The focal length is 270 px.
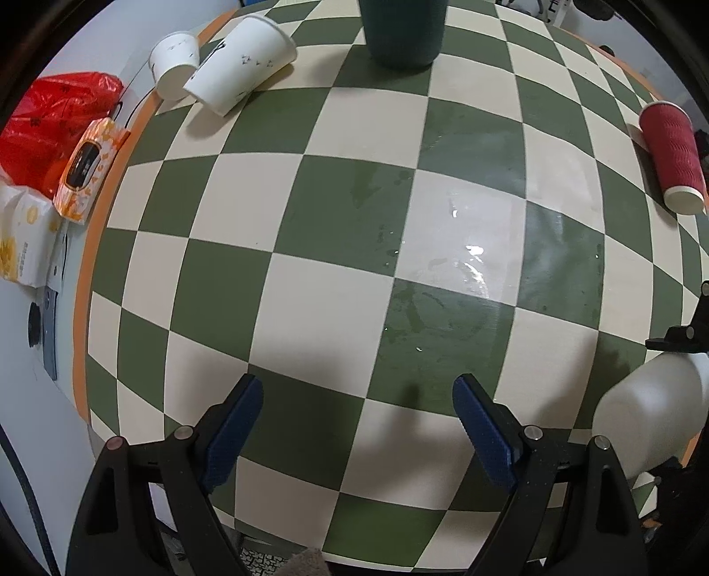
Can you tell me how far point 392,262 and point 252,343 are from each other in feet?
0.333

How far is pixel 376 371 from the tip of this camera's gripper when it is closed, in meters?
0.028

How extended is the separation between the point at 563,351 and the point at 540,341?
0.073ft

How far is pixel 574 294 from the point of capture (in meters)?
0.141

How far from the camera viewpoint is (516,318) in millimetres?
146

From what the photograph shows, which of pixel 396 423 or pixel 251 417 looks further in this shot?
pixel 396 423

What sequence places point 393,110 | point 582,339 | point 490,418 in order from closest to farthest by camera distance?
1. point 490,418
2. point 582,339
3. point 393,110

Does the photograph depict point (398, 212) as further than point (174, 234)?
No

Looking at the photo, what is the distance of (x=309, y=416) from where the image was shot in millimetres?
158

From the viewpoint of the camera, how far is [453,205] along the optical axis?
0.509 feet

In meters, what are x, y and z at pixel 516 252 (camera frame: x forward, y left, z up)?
(0.149, -0.101, 0.030)

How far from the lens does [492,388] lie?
145 millimetres

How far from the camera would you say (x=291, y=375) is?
161mm

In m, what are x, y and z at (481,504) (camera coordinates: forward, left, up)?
(0.139, -0.089, -0.146)

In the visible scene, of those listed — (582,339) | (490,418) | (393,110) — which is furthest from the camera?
(393,110)

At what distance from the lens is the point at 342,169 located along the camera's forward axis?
165mm

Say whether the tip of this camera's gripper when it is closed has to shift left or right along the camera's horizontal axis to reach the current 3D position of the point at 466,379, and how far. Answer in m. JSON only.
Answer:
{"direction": "right", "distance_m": 0.046}

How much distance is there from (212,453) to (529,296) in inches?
7.07

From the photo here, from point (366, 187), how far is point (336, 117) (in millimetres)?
68

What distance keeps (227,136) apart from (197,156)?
32mm

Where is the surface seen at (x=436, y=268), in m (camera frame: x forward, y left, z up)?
(0.154, -0.047, 0.019)

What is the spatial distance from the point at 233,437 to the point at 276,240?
124mm

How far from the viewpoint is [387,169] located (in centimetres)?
16.2

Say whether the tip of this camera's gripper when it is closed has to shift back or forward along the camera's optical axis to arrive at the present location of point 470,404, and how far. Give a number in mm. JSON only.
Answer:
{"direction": "back", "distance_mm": 36}

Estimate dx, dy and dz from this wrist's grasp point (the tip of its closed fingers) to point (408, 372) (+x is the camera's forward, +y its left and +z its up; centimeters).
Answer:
(2.2, -3.0, -0.7)

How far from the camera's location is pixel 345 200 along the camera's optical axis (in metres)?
0.163

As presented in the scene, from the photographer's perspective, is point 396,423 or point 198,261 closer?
point 396,423
